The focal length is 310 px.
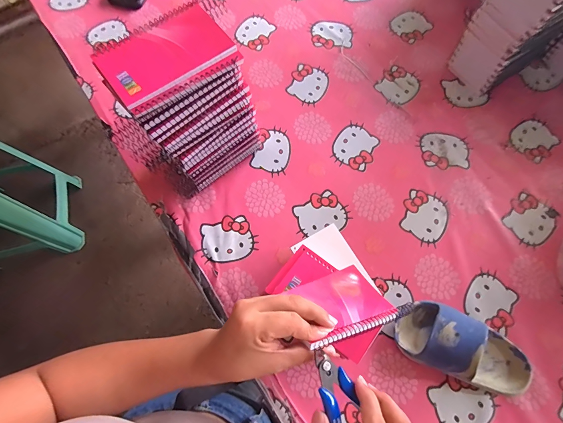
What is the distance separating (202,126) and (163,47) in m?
0.092

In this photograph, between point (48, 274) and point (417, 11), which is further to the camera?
point (48, 274)

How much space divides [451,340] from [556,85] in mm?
543

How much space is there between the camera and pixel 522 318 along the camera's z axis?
1.432 feet

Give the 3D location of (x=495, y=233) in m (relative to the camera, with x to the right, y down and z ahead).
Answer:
(0.339, 0.036, 0.480)

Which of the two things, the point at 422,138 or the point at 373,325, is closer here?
the point at 373,325

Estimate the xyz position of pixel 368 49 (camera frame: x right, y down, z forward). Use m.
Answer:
(0.172, -0.316, 0.621)

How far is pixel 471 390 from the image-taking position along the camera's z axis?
1.311 feet

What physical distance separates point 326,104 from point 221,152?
23.1 cm

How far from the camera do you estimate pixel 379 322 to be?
0.327 meters

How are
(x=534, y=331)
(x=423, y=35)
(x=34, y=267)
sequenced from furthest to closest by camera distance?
(x=34, y=267)
(x=423, y=35)
(x=534, y=331)

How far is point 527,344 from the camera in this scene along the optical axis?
0.418 metres

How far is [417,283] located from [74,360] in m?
0.444

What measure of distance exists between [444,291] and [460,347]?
0.095 m

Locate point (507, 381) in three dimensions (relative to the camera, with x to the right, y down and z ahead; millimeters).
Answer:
(299, 226, 391)

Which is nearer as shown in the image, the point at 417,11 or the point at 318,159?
the point at 318,159

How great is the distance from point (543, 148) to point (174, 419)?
0.691m

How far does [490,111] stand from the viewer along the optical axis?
1.853 ft

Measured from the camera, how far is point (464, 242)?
1.554 ft

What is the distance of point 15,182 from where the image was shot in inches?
52.58

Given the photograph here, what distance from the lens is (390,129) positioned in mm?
552

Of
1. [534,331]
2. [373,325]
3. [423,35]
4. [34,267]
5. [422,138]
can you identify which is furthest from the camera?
[34,267]

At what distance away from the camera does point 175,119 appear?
0.359 metres
